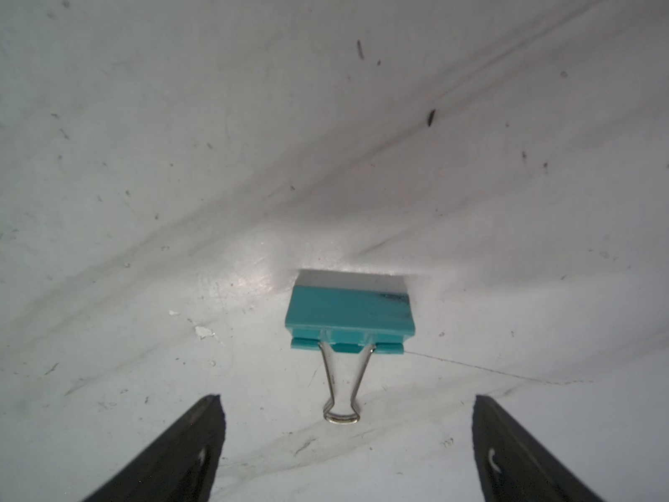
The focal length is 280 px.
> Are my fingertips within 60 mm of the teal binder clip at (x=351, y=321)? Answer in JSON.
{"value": true}
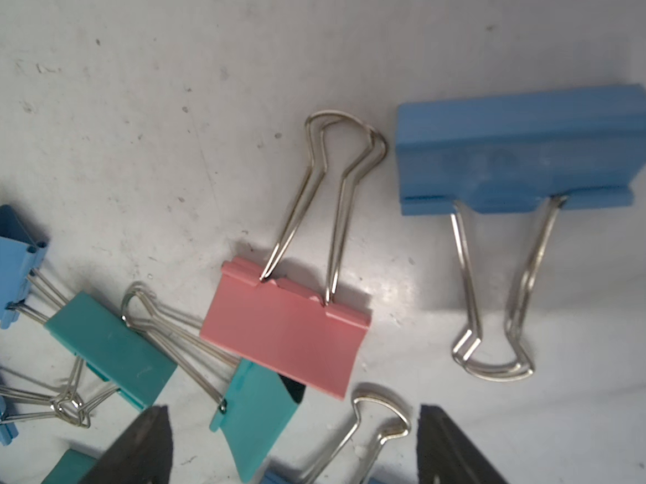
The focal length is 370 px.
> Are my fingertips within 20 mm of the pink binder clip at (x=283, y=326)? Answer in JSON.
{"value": false}
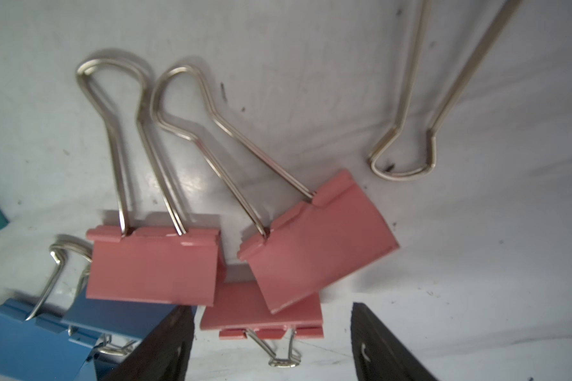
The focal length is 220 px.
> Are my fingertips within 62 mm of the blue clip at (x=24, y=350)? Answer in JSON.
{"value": false}
